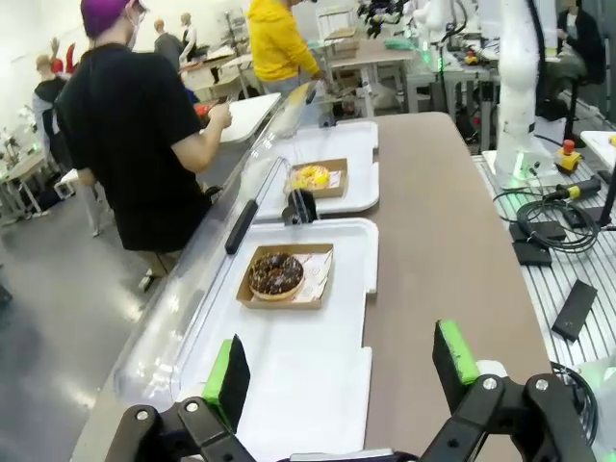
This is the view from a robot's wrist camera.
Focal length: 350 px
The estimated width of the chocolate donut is 9.1 cm.
